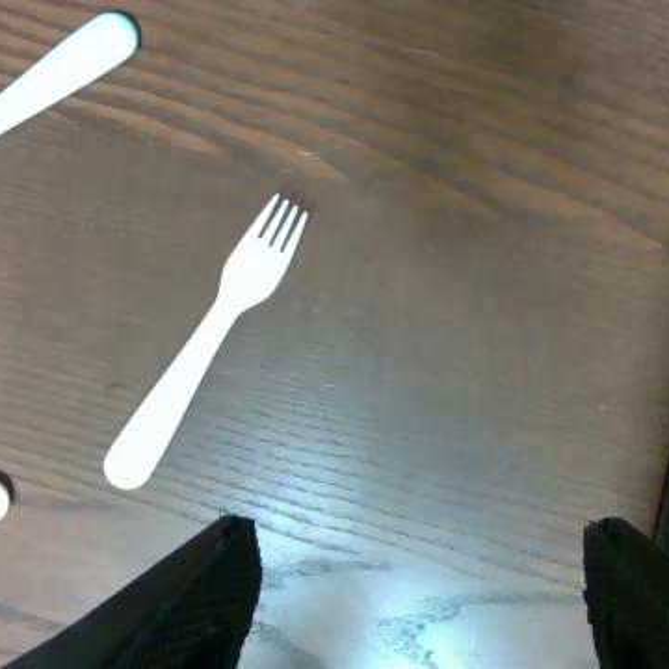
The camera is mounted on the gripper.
Which side of the white fork at [253, 270], right or left from the camera's view, is farther from the white utensil handle at [142, 443] for a hand to reach in? Answer: Right.
Moving your eyes upward from the bottom of the picture, which do you hit first: the white fork at [253, 270] or the white utensil handle at [142, 443]? Answer: The white utensil handle.
Which arrow key, right or left, moves a cursor on this image from the white utensil handle at [142, 443] toward the white fork at [253, 270]? Answer: Right.
